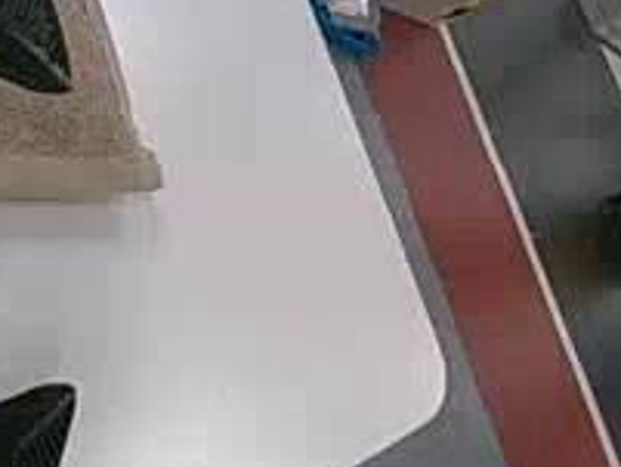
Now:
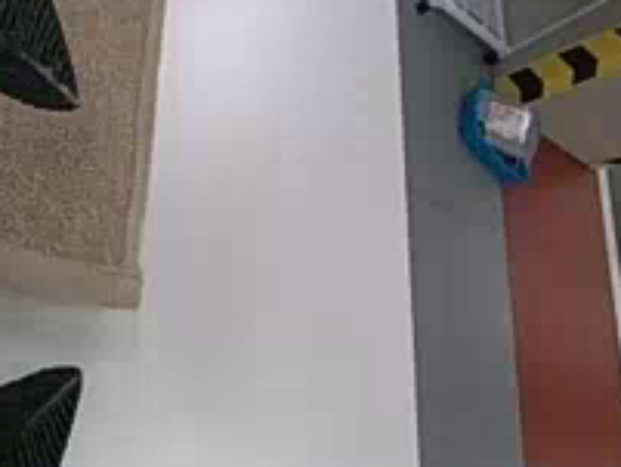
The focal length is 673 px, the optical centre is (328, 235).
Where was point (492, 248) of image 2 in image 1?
[367, 125]
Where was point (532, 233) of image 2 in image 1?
[398, 101]
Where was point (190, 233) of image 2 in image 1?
[169, 120]
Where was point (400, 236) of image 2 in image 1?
[337, 90]
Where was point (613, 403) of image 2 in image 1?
[507, 236]
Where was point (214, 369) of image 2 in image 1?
[234, 237]
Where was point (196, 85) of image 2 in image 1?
out of view
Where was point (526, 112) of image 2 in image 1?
out of view
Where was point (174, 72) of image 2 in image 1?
out of view
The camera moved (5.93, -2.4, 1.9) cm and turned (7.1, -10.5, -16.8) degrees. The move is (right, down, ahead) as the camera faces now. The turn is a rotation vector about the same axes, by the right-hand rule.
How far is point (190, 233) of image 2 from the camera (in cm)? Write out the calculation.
In image 1: (169, 120)
Lens distortion: small
Corrected for the turn = (169, 120) rotated by (-7.1, 10.5, 16.8) degrees = (321, 183)
Shift in x = 321 − 190 = 131 px
Pixels from centre = 321 − 328 = -7 px
Depth = (focal length × move right − pixels from centre × move ahead) ÷ shift = (673 × 5.93 − (-7) × 1.9) ÷ 131 = (3990.89 − (-13.3)) ÷ 131 = 4004.19 ÷ 131 = 30.6 cm
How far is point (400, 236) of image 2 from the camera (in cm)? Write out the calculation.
In image 1: (337, 90)
Lens distortion: small
Corrected for the turn = (337, 90) rotated by (-7.1, 10.5, 16.8) degrees = (489, 199)
Shift in x = 489 − 400 = 89 px
Pixels from centre = 489 − 328 = 161 px
Depth = (focal length × move right − pixels from centre × move ahead) ÷ shift = (673 × 5.93 − 161 × 1.9) ÷ 89 = (3990.89 − 305.9) ÷ 89 = 3684.99 ÷ 89 = 41.4 cm
